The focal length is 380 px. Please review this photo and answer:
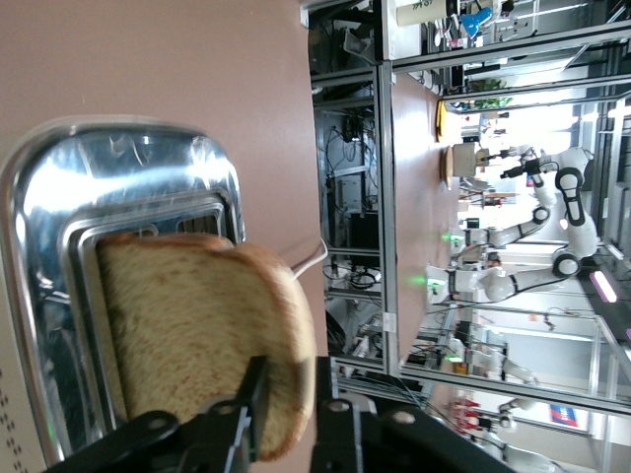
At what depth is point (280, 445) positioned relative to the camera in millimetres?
156

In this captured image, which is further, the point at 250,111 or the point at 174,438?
the point at 250,111

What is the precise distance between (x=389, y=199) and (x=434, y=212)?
79.4 centimetres

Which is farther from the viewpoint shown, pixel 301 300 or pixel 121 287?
pixel 121 287

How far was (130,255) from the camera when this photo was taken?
0.564 ft

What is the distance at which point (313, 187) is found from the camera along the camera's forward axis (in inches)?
30.05

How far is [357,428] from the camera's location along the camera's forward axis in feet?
0.35

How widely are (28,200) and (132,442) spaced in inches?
4.20

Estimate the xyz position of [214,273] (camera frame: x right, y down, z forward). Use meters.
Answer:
(-0.044, 0.015, 0.161)

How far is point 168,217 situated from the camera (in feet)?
0.69

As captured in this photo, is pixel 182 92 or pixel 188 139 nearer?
pixel 188 139

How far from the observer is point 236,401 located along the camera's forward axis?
12.1cm

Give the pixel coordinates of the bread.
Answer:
[188, 326]

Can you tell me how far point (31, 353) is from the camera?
155mm

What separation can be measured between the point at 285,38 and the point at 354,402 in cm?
66.3

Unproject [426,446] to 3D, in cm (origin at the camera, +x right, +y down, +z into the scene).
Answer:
(2.7, 5.3, 9.6)

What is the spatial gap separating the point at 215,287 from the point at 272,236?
0.48 meters

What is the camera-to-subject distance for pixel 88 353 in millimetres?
173
